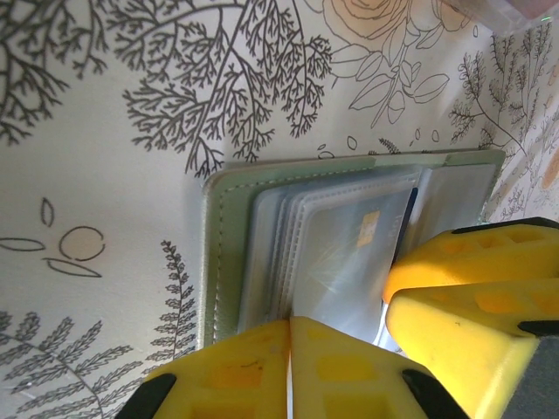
| camera depth of the card holder located at 225,263 | 83 mm. |
| camera-to-surface at 500,67 distance | 139 mm. |
| the surface at 261,178 vs the surface at 424,53 farther | The surface at 424,53. |
